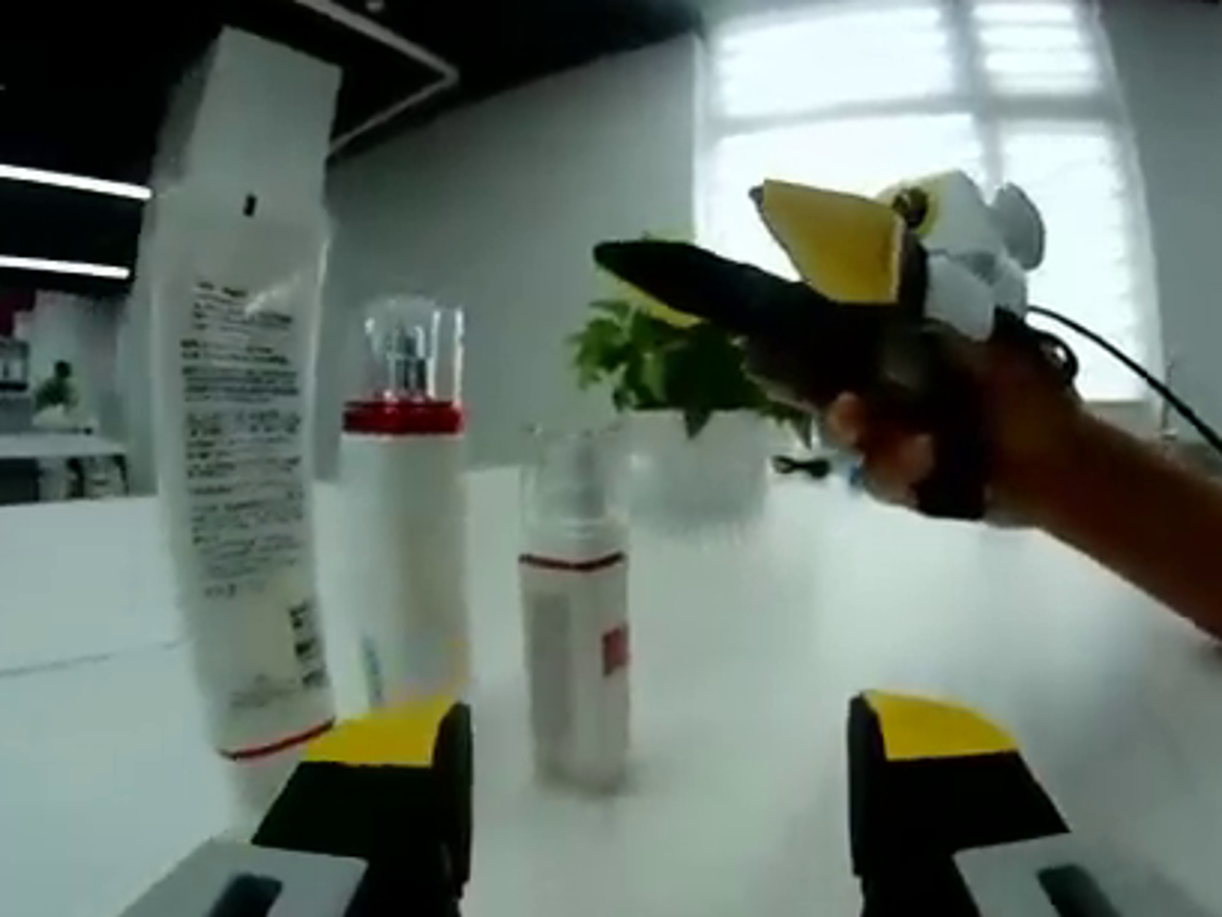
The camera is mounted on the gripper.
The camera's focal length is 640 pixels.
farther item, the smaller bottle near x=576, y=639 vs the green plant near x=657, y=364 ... The green plant.
